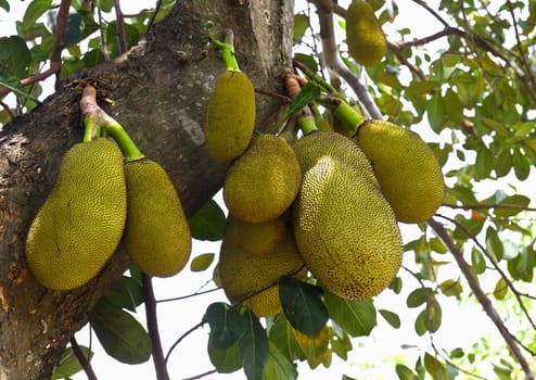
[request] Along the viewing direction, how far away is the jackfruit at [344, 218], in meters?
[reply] approx. 1.74 m
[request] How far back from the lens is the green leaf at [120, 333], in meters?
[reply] approx. 2.05 m
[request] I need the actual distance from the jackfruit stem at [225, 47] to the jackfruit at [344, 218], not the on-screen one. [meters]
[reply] approx. 0.46 m
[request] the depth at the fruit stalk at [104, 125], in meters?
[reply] approx. 1.80 m
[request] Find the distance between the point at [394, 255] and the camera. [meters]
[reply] approx. 1.74 m
